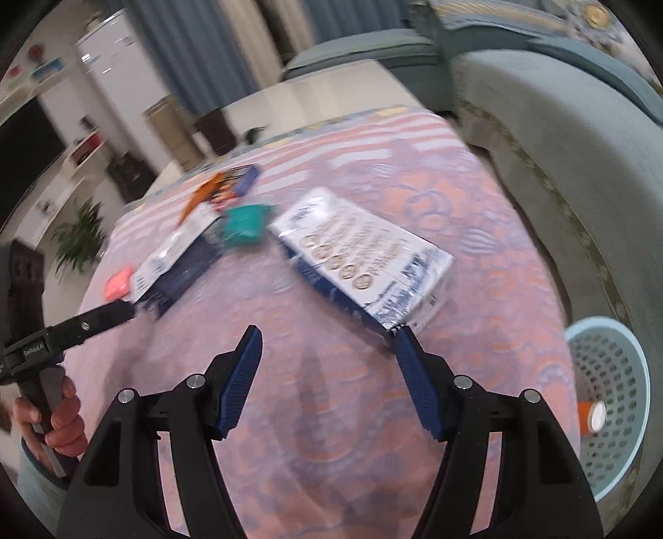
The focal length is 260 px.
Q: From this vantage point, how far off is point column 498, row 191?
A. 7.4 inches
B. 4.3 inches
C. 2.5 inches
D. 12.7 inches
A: A
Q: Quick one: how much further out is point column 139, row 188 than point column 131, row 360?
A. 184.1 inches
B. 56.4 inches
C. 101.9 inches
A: B
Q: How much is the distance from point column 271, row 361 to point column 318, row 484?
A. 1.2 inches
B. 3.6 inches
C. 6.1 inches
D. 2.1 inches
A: B
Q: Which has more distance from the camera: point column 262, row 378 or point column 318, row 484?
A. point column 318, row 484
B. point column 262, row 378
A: B
